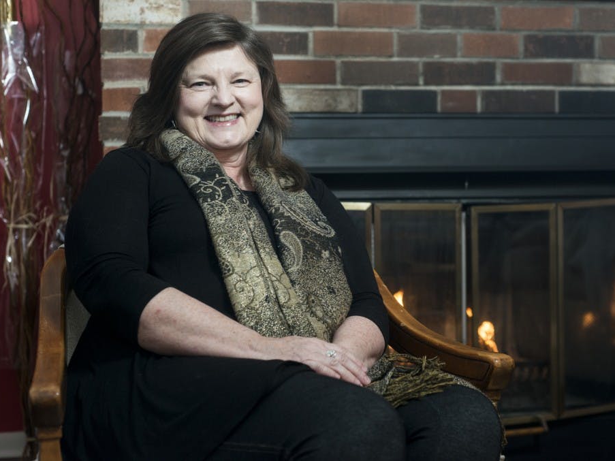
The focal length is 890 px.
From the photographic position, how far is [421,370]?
1647mm

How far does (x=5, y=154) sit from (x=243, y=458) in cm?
144

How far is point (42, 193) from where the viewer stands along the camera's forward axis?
8.34 feet

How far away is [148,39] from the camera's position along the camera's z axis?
89.5 inches

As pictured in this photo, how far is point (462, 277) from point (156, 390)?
4.11ft

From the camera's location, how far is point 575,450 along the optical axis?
2.57 metres

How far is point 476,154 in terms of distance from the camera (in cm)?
244

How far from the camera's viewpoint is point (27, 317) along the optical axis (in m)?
2.47

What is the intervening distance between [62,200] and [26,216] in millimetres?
106

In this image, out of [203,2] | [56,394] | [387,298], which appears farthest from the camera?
[203,2]

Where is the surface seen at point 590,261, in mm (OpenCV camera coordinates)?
(817, 89, 2567)

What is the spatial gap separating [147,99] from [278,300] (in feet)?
1.82

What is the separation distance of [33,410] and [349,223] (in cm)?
81

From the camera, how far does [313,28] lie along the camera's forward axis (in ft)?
7.71

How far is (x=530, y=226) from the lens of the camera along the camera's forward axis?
2.53 metres

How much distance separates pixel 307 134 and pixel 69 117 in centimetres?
69

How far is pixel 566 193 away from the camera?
8.36ft

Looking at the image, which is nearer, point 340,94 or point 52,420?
point 52,420

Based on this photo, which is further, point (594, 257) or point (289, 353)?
point (594, 257)

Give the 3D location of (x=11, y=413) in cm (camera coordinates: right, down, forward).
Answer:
(-86, 53, 260)

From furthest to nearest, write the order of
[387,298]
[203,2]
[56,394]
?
[203,2], [387,298], [56,394]

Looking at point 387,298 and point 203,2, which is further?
point 203,2

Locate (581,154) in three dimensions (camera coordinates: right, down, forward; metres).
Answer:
(0.77, -0.21, 2.48)
